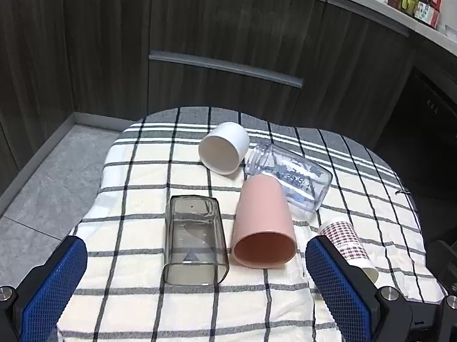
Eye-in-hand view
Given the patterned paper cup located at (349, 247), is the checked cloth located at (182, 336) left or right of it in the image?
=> Left.
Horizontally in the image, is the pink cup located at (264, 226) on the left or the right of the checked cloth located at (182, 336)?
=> Right.
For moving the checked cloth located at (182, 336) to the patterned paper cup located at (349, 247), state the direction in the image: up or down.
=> Up.
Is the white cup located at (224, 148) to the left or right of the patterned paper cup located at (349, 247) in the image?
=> Left.
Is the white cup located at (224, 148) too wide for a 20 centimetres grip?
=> No.
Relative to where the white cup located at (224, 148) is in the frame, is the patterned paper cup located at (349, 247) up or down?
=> Down.
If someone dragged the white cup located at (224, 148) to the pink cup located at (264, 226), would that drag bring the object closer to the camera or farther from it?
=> Closer.
